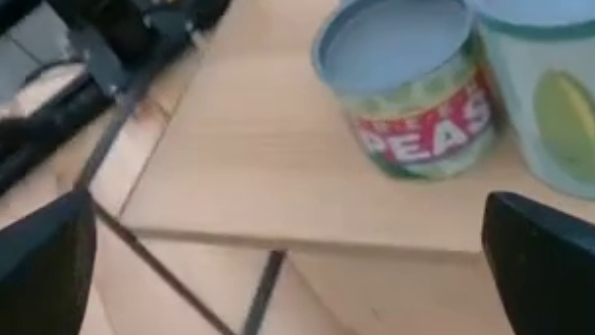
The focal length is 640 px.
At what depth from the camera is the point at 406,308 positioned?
40.4cm

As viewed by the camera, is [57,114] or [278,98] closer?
[278,98]

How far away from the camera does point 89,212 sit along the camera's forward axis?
0.100m

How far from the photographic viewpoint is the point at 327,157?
29.9cm

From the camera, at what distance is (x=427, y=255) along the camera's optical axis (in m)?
0.252

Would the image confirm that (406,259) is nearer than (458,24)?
No

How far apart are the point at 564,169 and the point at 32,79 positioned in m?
0.753

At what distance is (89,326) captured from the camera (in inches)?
19.82

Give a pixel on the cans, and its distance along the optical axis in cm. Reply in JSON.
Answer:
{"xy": [578, 24], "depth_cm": 17.5}

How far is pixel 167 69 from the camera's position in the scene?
27.02 inches

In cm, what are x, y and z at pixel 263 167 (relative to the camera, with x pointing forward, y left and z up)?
(31.2, 1.8, 0.1)

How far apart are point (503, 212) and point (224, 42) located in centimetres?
31.3

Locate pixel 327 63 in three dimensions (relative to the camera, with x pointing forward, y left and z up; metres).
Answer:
(0.256, -0.012, 0.042)

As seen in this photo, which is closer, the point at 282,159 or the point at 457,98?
the point at 457,98

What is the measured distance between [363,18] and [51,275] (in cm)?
20.4

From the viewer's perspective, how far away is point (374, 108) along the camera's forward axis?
0.238 metres

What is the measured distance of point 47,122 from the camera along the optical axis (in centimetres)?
67.2

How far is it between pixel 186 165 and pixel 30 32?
698mm
